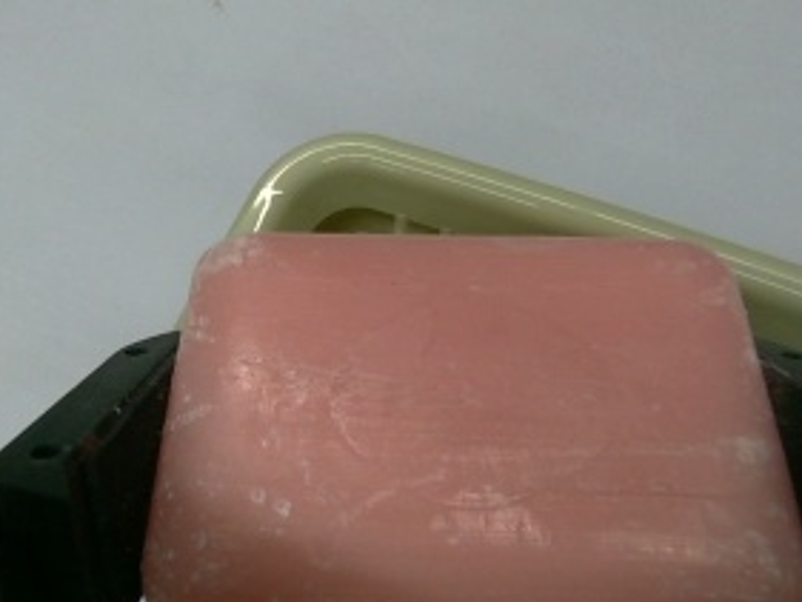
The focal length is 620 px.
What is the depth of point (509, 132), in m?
0.159
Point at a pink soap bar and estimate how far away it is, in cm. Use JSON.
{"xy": [472, 463], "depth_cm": 6.8}
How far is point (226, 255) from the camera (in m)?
0.083
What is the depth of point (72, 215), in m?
0.166
